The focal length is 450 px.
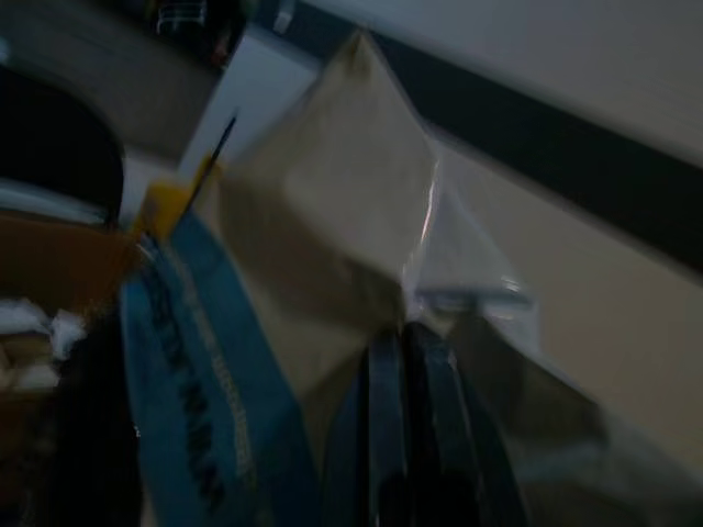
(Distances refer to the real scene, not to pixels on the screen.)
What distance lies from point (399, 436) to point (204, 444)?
6.4 cm

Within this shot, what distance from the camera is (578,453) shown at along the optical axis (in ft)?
0.288

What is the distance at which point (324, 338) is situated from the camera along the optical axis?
0.113 metres

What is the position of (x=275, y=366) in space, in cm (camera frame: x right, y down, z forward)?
(-2.1, 2.7, 11.4)

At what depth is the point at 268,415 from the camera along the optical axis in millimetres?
108

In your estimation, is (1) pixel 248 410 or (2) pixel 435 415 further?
(1) pixel 248 410

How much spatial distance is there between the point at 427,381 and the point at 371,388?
1.0cm

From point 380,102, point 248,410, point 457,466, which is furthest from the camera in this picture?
point 380,102

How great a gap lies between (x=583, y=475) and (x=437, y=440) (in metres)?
0.041

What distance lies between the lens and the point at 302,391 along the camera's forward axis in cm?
10.7

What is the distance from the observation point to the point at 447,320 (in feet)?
0.407

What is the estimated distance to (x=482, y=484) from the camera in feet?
0.208

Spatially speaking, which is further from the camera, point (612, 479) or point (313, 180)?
point (313, 180)

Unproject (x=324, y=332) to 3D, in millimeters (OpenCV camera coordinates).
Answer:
(-8, 18, 114)

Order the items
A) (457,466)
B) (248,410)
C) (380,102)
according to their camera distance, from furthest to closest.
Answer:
(380,102), (248,410), (457,466)

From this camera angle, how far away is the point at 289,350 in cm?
11.4

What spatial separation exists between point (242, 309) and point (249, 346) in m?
0.013

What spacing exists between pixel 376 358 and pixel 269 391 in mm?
36

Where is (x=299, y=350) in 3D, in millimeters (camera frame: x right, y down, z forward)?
(-15, 23, 113)

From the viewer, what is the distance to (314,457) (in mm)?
97

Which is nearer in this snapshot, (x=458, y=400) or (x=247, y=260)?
(x=458, y=400)

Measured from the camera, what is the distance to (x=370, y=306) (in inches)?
4.42

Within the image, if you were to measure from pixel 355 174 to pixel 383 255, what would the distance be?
0.030 metres
